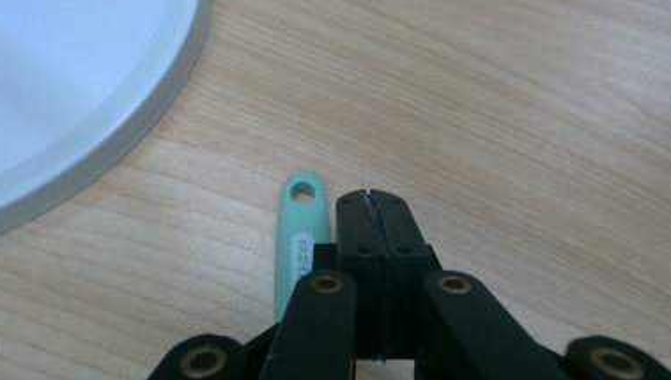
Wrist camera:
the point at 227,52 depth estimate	6.1in
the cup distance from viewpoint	Not in the image
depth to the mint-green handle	4.7in
